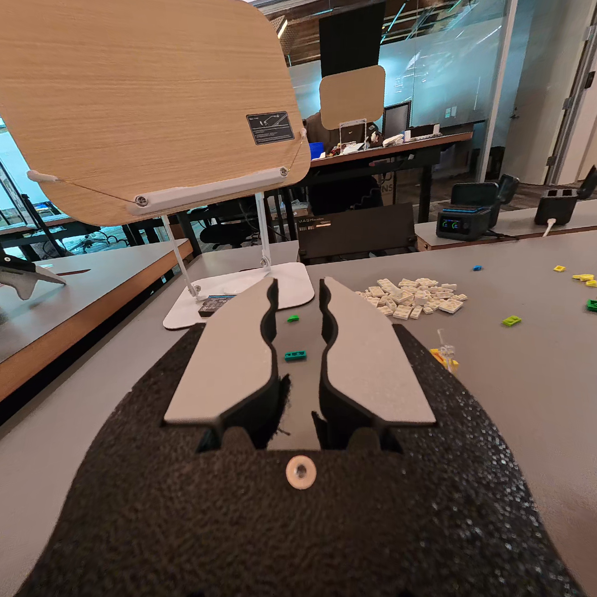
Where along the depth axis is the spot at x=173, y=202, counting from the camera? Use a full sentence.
The spot at x=173, y=202 sits 29 cm from the camera.

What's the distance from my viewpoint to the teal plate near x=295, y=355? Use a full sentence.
The range from the camera to the teal plate near x=295, y=355 is 26 cm.

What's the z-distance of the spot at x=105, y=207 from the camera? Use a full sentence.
The spot at x=105, y=207 sits 27 cm from the camera.

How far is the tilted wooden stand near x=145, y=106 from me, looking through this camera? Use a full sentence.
The tilted wooden stand near x=145, y=106 sits 28 cm from the camera.

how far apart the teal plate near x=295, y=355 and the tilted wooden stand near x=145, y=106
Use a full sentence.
Measured in 3D, the distance from the teal plate near x=295, y=355 to the tilted wooden stand near x=145, y=106 is 33 cm.

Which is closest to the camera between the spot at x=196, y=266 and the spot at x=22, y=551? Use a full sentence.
Weighing the spot at x=196, y=266 against the spot at x=22, y=551 for camera distance, the nearer is the spot at x=22, y=551.

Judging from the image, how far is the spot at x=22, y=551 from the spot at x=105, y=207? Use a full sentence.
The distance of the spot at x=22, y=551 from the spot at x=105, y=207 is about 28 cm.

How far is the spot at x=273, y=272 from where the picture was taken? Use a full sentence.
As far as I can tell, the spot at x=273, y=272 is 46 cm from the camera.

